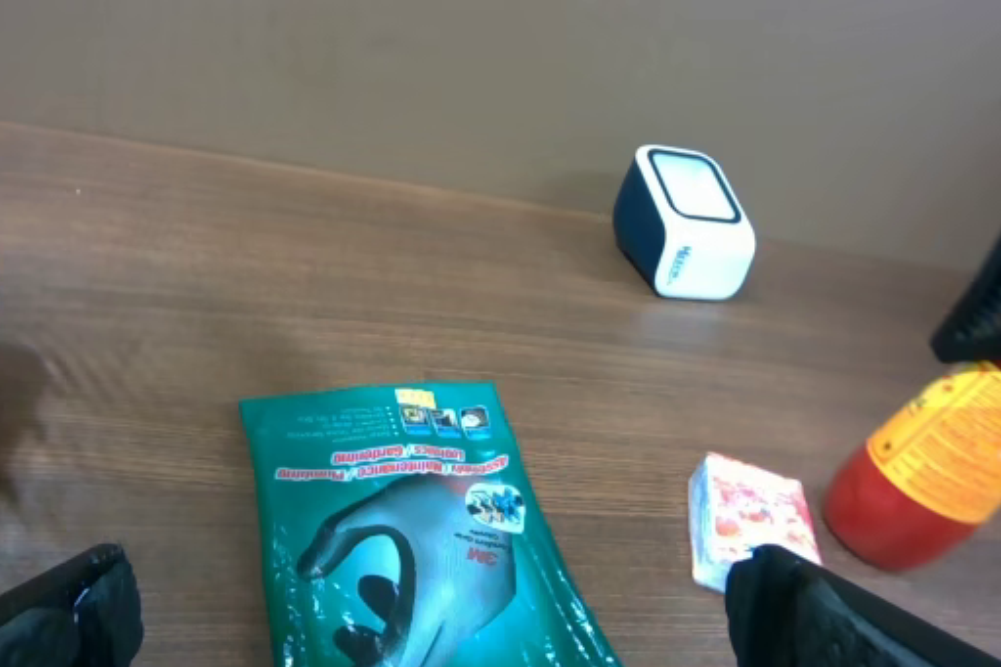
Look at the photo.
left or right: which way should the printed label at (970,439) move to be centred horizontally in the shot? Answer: left
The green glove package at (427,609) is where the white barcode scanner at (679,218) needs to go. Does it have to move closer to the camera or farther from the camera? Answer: closer
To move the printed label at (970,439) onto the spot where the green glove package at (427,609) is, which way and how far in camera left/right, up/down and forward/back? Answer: 0.247 m to the left, 0.060 m down and 0.042 m back
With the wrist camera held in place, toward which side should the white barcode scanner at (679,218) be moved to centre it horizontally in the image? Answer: left
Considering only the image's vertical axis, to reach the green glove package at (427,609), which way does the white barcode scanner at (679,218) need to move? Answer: down
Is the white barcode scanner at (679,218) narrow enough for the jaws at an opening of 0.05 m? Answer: no
